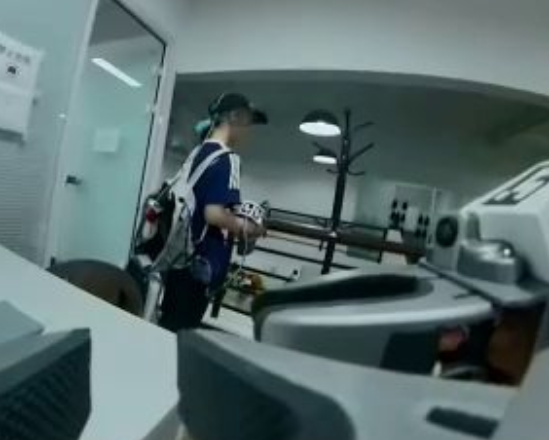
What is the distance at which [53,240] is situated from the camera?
1365mm

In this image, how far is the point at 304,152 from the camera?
4.020m

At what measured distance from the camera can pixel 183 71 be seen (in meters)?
2.344

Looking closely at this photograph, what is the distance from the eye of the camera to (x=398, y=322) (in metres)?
0.114

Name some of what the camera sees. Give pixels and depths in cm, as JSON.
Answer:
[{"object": "person", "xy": [209, 205], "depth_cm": 134.2}]

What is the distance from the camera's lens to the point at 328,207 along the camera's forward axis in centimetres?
401.9

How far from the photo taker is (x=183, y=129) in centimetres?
371.5

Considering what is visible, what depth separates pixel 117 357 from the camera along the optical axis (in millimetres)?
520

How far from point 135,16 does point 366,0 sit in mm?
1854

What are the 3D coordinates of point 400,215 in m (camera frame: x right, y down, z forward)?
(1.564, -0.043, 3.887)

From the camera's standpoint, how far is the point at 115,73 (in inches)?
80.80

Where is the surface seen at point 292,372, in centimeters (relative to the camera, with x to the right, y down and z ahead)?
(0.7, 4.2, 8.3)

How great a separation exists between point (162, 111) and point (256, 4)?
127.8cm

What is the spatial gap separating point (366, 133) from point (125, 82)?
290.4cm

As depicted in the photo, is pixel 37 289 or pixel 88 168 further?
pixel 88 168

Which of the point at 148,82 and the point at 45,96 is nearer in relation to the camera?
the point at 45,96

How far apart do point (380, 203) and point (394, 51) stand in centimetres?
203.5

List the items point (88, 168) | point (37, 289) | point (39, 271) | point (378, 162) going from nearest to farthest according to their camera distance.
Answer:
1. point (37, 289)
2. point (39, 271)
3. point (88, 168)
4. point (378, 162)
